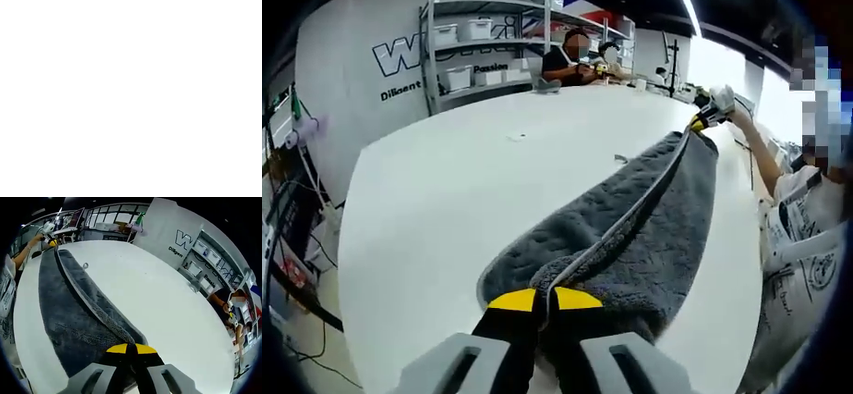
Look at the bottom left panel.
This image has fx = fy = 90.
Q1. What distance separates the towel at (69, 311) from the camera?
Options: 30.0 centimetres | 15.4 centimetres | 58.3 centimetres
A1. 15.4 centimetres

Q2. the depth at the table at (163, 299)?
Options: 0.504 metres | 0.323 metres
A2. 0.323 metres

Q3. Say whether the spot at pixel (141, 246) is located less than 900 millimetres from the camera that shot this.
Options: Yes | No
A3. No

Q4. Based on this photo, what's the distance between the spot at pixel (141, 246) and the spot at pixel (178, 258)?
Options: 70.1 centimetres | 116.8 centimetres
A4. 116.8 centimetres

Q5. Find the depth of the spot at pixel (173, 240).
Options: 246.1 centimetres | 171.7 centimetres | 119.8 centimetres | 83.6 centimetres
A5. 171.7 centimetres

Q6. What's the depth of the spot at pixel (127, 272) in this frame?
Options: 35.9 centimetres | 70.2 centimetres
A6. 35.9 centimetres

